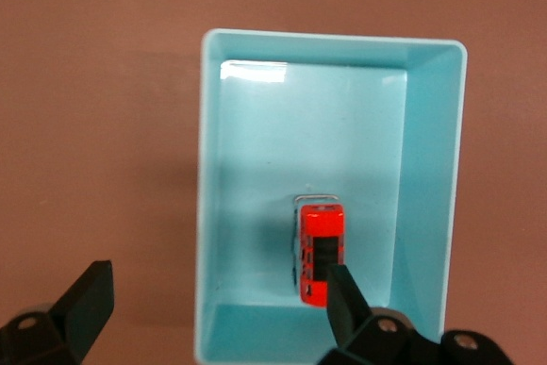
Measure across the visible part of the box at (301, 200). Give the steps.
True size ≈ 23.9 cm
Opposite edges: (198, 196), (453, 208)
Size in the image = √((453 - 198)² + (208 - 196)²) = 255 px
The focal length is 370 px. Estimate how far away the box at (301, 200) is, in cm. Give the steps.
Distance = focal length × true size / size in the image = 370 × 23.9 / 255 = 34.7 cm
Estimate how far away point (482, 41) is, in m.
0.425
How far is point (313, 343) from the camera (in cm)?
38.4
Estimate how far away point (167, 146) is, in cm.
42.9
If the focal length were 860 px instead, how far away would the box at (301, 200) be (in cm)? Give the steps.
Distance = focal length × true size / size in the image = 860 × 23.9 / 255 = 80.6 cm
